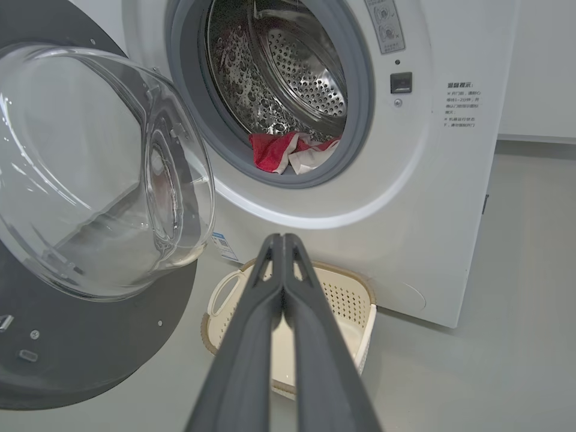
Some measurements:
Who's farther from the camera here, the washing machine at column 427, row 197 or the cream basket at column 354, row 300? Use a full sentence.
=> In terms of distance to the camera, between the washing machine at column 427, row 197 and the cream basket at column 354, row 300 the larger belongs to the cream basket.
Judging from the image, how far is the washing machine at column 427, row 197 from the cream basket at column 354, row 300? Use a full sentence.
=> Going straight from the washing machine at column 427, row 197 to the cream basket at column 354, row 300 covers 23.2 cm.
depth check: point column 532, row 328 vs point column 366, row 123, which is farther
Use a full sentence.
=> Depth comparison of point column 532, row 328 and point column 366, row 123: the farther is point column 532, row 328.
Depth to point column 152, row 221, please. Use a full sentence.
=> Seen from the camera, point column 152, row 221 lies at a depth of 29.3 cm.
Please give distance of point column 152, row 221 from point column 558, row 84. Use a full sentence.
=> The vector from point column 152, row 221 to point column 558, row 84 has a length of 91.6 cm.
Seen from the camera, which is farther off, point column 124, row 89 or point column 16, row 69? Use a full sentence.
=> In terms of distance to the camera, between point column 124, row 89 and point column 16, row 69 the larger belongs to point column 124, row 89.
